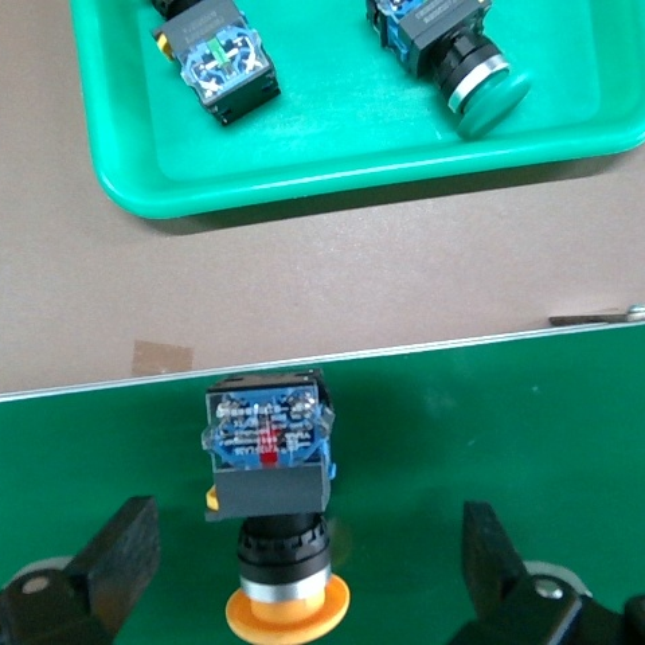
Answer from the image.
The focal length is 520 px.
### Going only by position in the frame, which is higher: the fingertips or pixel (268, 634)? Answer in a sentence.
In the frame, the fingertips appear higher than pixel (268, 634).

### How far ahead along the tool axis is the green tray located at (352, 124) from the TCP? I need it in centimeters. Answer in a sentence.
The fingertips would draw level with the green tray located at (352, 124) after a forward move of 9.8 centimeters.

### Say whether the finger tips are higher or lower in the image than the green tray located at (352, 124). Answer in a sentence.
The finger tips are lower in the image.

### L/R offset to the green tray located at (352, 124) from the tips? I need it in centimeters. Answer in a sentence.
The side-to-side move that centers the gripper on the green tray located at (352, 124) is 1.4 centimeters to the right.

